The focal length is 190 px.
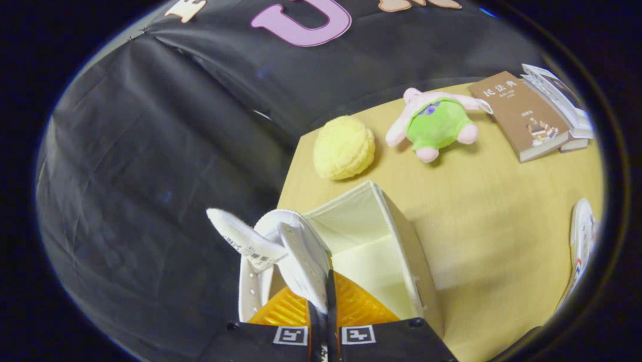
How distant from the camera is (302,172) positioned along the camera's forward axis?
24.77 inches

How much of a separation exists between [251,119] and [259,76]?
0.226 m

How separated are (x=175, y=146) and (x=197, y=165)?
120 millimetres

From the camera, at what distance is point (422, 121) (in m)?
0.309

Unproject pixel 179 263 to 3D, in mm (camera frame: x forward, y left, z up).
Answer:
(427, 438, -272)

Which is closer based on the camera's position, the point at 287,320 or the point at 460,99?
the point at 287,320

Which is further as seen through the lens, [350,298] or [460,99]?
[460,99]

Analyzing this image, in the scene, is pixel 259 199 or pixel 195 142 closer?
pixel 195 142

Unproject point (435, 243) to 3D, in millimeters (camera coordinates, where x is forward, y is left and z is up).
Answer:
(259, -184, -110)

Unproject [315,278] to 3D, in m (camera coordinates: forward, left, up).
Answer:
(0.108, 0.003, -0.069)

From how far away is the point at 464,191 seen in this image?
276mm

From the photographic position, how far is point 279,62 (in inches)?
25.03

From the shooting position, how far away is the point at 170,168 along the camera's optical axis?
0.499 meters

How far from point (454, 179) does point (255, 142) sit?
72.5cm

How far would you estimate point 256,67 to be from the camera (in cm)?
65.8

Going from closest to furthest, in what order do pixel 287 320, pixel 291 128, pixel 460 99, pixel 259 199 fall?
1. pixel 287 320
2. pixel 460 99
3. pixel 259 199
4. pixel 291 128

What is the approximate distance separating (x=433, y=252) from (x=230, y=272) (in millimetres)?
608

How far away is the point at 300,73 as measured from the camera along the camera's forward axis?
676 mm

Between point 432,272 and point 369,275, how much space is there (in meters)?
0.106

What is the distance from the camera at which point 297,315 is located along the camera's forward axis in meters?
0.077

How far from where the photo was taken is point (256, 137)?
2.567ft

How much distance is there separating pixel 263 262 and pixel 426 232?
272 millimetres

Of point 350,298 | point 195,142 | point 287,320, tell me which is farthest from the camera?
point 195,142
